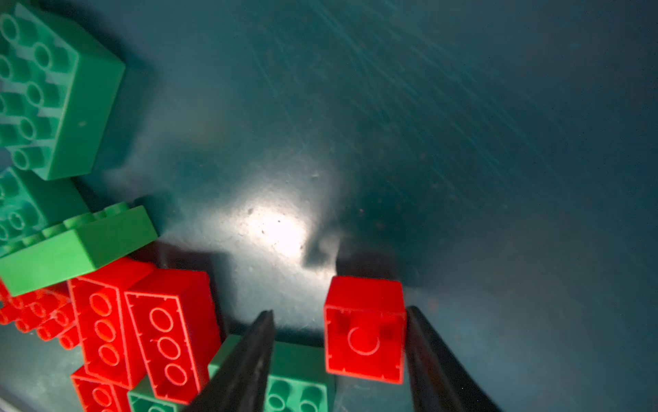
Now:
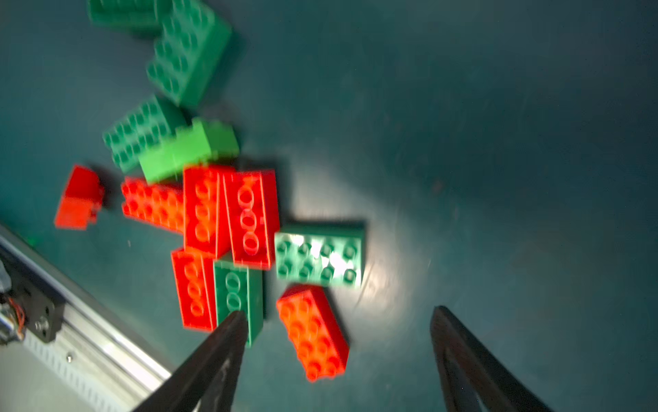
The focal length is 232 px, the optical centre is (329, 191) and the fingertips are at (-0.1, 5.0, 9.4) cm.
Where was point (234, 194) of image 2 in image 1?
[145, 317]
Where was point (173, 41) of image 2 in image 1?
[21, 89]
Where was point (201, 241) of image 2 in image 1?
[110, 365]
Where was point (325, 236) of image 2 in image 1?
[277, 376]
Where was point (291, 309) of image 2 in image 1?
out of view
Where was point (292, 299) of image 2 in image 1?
out of view
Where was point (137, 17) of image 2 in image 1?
out of view
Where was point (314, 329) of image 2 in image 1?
out of view
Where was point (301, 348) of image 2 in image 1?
out of view
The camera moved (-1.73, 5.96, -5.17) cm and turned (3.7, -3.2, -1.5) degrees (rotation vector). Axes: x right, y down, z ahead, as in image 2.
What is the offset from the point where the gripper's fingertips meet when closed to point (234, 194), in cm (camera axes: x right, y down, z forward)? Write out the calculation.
In image 1: (145, 317)
Lens distortion: small
Corrected for the turn = (145, 317) rotated by (-3.7, 3.2, 1.5) degrees = (156, 326)
Shift in y = 326 - 194 = 132 px
Pixels from centre = 326 - 191 = 135 px
Depth = (focal length * move down - pixels from centre * move ahead) / shift = (232 * 5.96 - 135 * (-5.17)) / 132 = (1382.72 - (-697.95)) / 132 = 2080.67 / 132 = 15.8 cm
Right of the camera = (x - centre x) * depth / focal length = (234 - 329) * 15.8 / 232 = -6.5 cm
Down from the camera = (y - centre y) * depth / focal length = (194 - 191) * 15.8 / 232 = 0.2 cm
From the fingertips = (right, down, depth) - fingertips = (-6.5, 0.2, 15.8) - (-0.1, 5.0, 9.4) = (-6.4, -4.8, 6.4) cm
Would the fingertips close on that exact spot? no
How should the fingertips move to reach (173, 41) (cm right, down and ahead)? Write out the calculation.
In image 1: (21, 89)
Lens distortion: small
Corrected for the turn = (21, 89) rotated by (-3.7, 3.2, 1.5) degrees = (64, 105)
Shift in x = 64 - 173 = -109 px
Pixels from centre = 64 - 329 = -265 px
Depth = (focal length * move right - pixels from centre * move ahead) / shift = (232 * (-1.73) - (-265) * (-5.17)) / (-109) = (-401.36 - 1370.05) / (-109) = -1771.41 / (-109) = 16.3 cm
Right of the camera: about -11.0 cm
Down from the camera: about -9.9 cm
From the fingertips = (right, down, depth) - fingertips = (-11.0, -9.9, 16.3) - (-0.1, 5.0, 9.4) = (-10.9, -14.9, 6.9) cm
Would the fingertips close on that exact spot? no
